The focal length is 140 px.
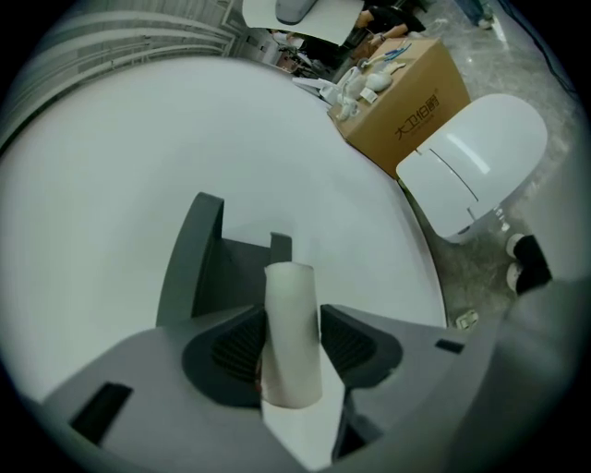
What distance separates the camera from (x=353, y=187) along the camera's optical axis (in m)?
0.45

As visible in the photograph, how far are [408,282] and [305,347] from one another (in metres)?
0.47

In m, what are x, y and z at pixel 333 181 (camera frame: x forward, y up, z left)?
(0.400, 0.162, -0.114)

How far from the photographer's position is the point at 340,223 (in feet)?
1.05

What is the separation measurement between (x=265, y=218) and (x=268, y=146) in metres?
0.24

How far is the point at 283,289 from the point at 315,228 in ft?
0.63

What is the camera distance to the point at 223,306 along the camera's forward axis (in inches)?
5.37

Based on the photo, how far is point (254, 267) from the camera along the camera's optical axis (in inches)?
7.17

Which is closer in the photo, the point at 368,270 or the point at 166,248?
the point at 166,248

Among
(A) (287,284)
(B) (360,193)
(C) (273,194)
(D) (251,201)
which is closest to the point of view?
(A) (287,284)

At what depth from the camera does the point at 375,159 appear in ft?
2.46

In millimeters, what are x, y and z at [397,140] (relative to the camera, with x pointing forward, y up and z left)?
(609, 546, -587)

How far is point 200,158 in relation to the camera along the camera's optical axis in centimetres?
22.5

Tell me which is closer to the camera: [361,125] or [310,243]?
[310,243]

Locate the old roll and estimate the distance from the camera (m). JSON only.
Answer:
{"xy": [292, 332], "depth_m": 0.087}

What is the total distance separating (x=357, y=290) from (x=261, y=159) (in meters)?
0.36

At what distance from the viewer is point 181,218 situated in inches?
6.60

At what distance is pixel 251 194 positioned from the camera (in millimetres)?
242
